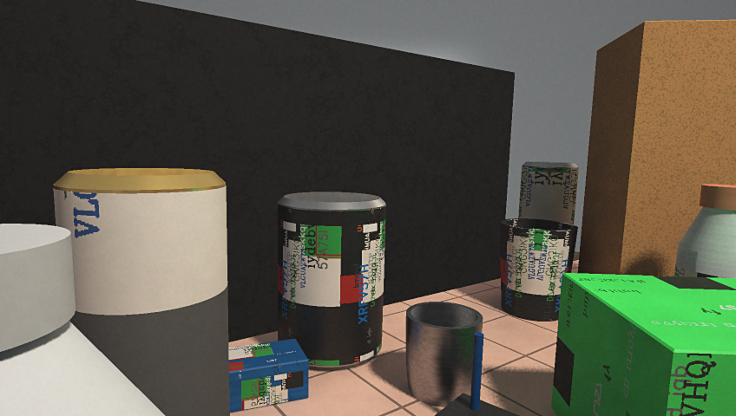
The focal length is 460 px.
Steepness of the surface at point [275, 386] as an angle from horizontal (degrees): 90
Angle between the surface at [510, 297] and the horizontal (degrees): 85
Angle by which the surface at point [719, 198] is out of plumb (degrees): 0
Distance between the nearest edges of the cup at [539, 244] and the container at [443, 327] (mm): 124
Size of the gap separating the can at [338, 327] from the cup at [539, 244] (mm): 128
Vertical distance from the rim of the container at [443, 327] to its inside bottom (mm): 38
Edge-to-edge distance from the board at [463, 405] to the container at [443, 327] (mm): 8
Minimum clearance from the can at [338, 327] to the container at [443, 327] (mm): 29
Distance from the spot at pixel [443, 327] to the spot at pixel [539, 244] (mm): 166
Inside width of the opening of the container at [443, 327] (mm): 39
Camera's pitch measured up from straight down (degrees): 82
